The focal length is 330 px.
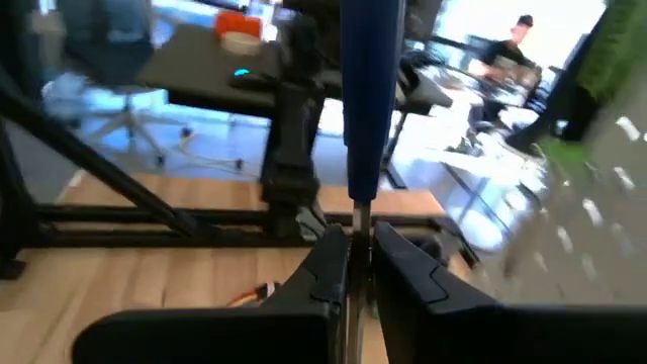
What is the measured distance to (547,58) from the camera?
2813 millimetres

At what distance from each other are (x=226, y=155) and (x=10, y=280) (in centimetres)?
178.4

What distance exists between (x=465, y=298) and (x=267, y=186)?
44.3 centimetres

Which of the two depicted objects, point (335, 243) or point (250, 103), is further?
point (250, 103)

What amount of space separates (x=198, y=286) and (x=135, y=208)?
18.3 centimetres

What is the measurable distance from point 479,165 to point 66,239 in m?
2.920

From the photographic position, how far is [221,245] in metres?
0.525

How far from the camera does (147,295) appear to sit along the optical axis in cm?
43.2

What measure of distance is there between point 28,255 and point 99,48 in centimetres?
174.0

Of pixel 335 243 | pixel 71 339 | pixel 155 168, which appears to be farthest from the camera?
pixel 155 168

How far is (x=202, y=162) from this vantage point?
2.001 m

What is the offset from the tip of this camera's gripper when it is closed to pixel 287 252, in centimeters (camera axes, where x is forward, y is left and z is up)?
(44.8, 8.2, -10.0)

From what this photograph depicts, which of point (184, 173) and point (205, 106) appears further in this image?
point (184, 173)

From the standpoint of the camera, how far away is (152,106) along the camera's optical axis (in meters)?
2.215

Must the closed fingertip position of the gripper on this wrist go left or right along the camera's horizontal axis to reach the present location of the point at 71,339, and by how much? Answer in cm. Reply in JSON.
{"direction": "left", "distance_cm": 30.5}

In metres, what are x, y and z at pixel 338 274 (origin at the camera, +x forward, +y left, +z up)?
(0.070, -0.002, -0.020)

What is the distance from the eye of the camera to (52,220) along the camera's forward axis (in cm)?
46.5

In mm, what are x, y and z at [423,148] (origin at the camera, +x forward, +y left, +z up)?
(2974, -854, 317)

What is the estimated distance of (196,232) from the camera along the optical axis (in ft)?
1.647

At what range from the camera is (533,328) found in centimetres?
3.5

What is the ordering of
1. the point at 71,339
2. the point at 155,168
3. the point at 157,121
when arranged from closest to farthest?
the point at 71,339
the point at 155,168
the point at 157,121

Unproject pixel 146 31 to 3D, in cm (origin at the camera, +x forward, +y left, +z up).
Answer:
(185.0, 105.1, 86.5)

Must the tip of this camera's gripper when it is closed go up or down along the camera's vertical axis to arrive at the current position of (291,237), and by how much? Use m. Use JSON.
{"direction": "down", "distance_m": 0.073}

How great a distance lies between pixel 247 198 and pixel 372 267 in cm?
58.7

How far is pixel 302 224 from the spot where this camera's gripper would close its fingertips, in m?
0.453

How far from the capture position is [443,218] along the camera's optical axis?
28.60 inches

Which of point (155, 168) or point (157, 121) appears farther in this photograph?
point (157, 121)
